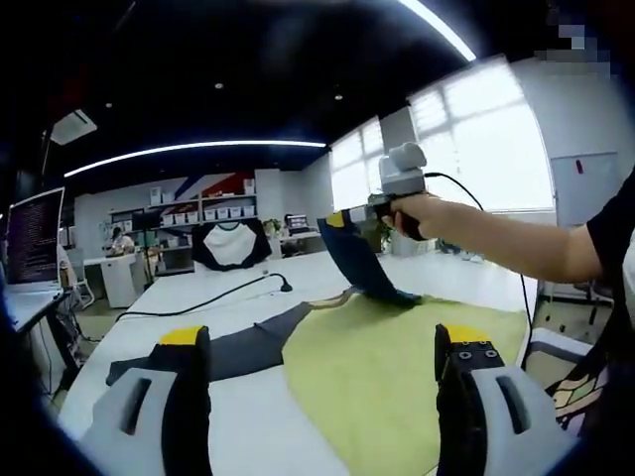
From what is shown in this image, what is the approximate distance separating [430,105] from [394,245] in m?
2.411

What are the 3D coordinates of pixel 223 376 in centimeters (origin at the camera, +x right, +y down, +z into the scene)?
(-14.2, 19.8, 21.7)

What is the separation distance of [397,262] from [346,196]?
137.16 inches

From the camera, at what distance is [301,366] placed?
0.817 ft

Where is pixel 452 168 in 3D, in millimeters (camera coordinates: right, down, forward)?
(1584, -831, 2133)

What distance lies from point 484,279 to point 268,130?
402.4 cm

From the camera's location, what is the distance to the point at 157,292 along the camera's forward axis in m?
0.592

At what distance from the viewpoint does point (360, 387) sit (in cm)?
19.8

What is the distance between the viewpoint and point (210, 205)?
4.529 m

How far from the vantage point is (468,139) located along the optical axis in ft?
6.043

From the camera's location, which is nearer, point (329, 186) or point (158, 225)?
point (158, 225)

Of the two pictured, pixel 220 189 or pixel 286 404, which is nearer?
pixel 286 404

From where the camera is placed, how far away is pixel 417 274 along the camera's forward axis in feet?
2.072

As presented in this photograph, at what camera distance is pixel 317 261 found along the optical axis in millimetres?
1046

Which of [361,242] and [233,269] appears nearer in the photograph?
[361,242]

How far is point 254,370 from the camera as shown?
23.9 cm

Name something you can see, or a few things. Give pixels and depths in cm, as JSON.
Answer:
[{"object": "template", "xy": [397, 377], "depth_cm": 20.4}]

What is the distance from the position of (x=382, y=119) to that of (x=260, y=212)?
141.37 inches
